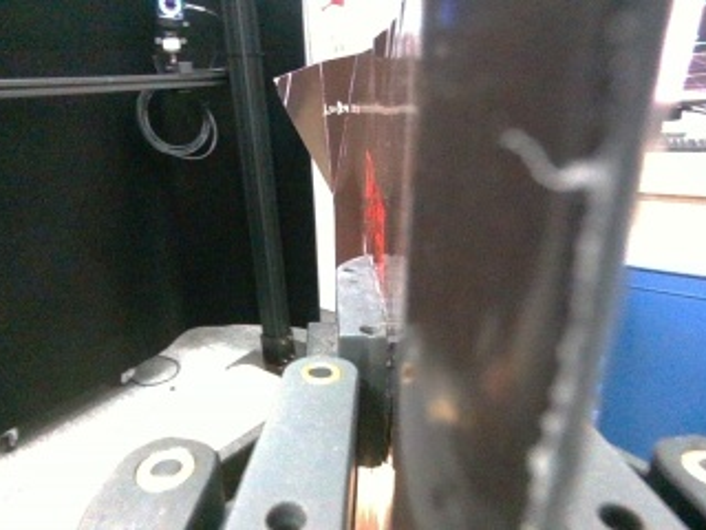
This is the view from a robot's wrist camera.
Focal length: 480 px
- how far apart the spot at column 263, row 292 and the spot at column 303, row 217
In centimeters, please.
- approx. 30.6cm
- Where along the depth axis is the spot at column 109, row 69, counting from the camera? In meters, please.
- approx. 1.300m
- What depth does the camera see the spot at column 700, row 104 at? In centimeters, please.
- approx. 139.8cm
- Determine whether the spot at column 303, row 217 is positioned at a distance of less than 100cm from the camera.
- no
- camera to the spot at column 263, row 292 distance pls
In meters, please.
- approx. 1.696m
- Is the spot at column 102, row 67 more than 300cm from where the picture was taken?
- no
